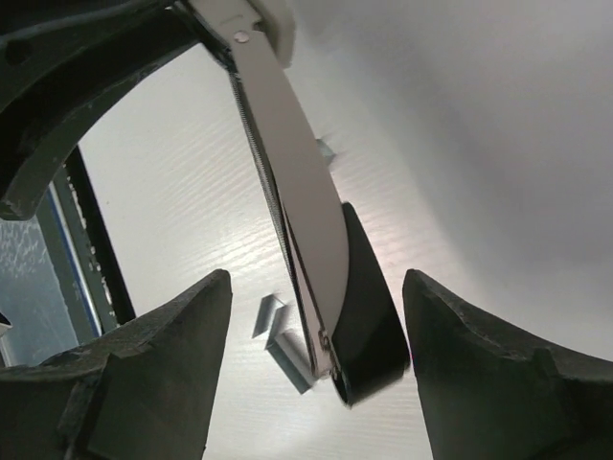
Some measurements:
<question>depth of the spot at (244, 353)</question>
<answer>Somewhere near 0.286 m.</answer>
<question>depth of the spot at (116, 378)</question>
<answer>Somewhere near 0.066 m.</answer>
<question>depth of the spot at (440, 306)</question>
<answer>Somewhere near 0.104 m.</answer>
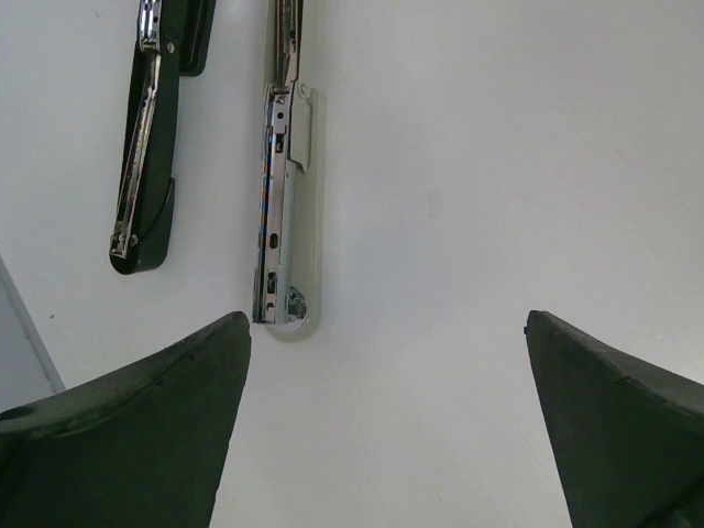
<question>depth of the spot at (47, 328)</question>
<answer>Somewhere near 0.374 m.</answer>
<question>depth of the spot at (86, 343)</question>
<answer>Somewhere near 0.361 m.</answer>
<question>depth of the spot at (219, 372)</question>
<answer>Somewhere near 0.125 m.</answer>
